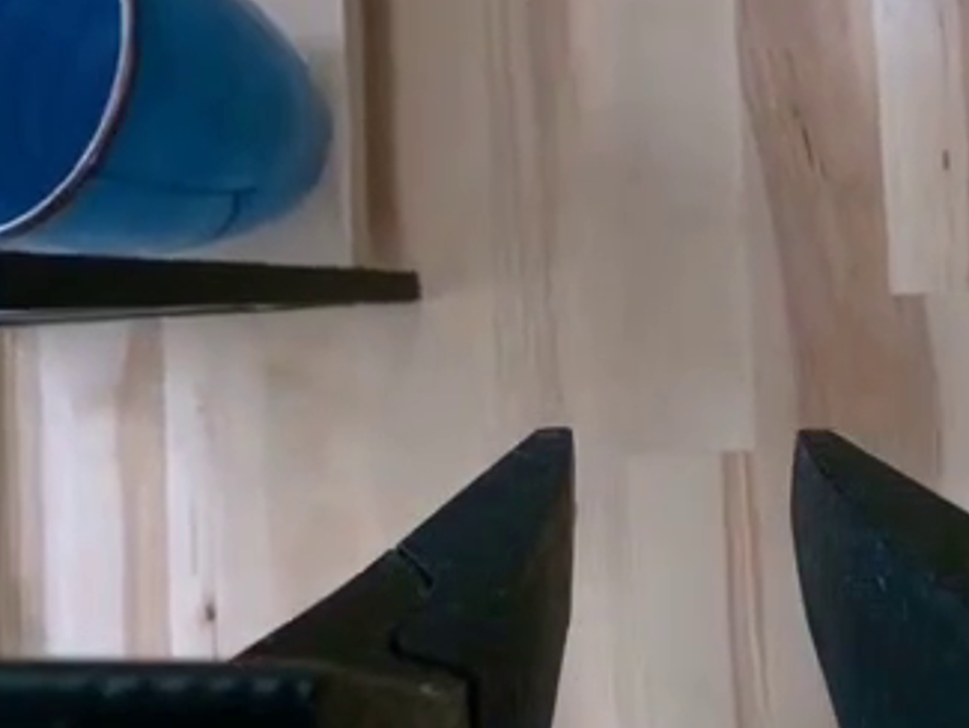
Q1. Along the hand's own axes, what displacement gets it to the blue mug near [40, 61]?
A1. Left 6.5 in / up 1.1 in / forward 6.8 in

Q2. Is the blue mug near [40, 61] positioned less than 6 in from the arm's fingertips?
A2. No

